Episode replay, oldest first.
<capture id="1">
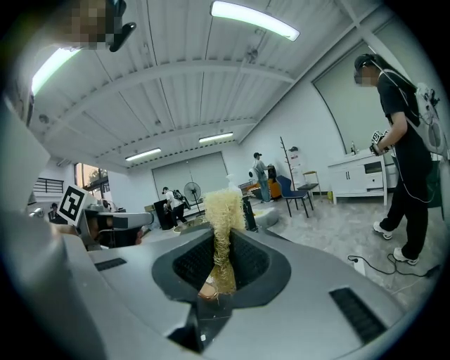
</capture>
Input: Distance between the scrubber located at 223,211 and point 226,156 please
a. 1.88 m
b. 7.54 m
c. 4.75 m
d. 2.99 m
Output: c.
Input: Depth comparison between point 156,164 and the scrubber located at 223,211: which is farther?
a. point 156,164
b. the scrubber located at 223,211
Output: a.
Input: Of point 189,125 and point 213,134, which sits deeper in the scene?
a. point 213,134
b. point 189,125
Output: a.
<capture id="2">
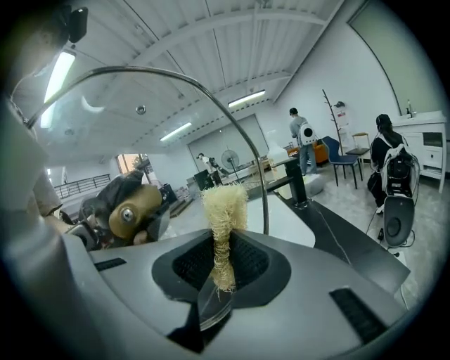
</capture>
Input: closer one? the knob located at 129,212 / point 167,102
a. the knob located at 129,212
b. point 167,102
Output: a.
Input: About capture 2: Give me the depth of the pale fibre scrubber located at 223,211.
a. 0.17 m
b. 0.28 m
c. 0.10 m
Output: c.
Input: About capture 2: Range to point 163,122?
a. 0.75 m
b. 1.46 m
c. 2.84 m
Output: c.
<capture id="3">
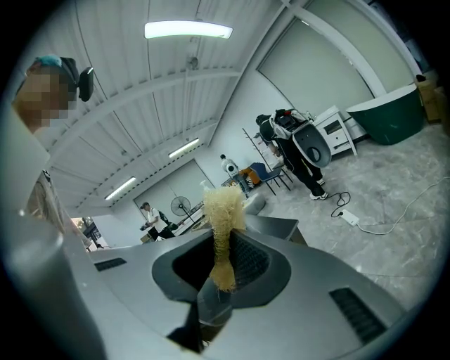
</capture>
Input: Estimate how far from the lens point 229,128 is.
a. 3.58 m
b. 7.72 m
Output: a.
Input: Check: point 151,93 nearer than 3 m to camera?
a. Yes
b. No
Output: a.
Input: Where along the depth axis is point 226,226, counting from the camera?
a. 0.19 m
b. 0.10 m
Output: b.
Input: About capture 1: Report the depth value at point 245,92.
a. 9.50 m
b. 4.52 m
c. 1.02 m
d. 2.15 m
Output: d.
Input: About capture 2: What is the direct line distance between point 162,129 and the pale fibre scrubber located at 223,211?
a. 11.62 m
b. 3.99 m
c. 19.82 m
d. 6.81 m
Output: b.
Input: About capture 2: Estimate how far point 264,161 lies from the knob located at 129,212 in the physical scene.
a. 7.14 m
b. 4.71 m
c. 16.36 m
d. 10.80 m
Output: b.
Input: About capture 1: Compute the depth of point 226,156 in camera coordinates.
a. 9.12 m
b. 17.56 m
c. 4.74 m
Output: c.
